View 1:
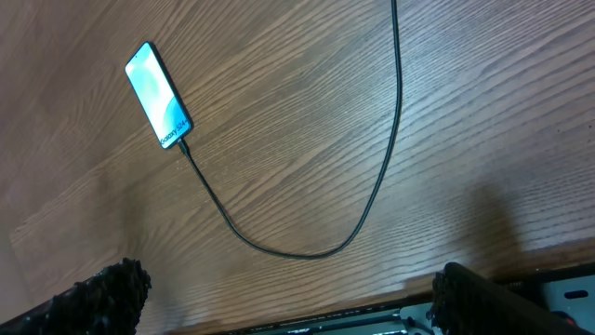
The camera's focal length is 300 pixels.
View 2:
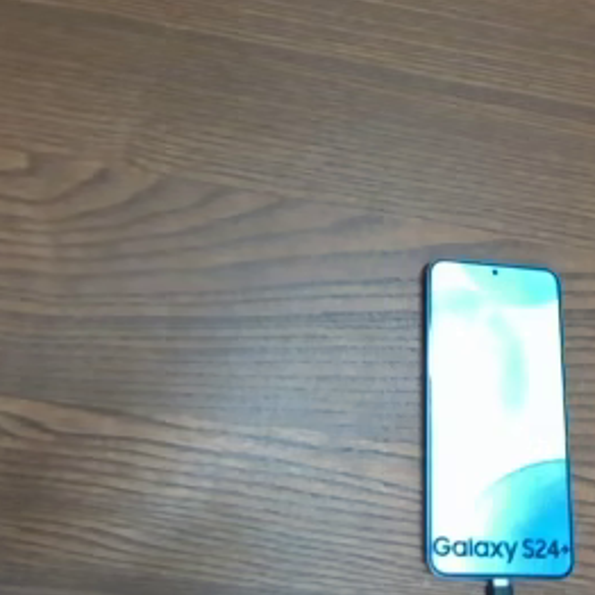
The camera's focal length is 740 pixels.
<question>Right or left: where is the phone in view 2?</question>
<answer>Right.</answer>
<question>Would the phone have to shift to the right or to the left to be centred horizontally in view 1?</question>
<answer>Right.</answer>
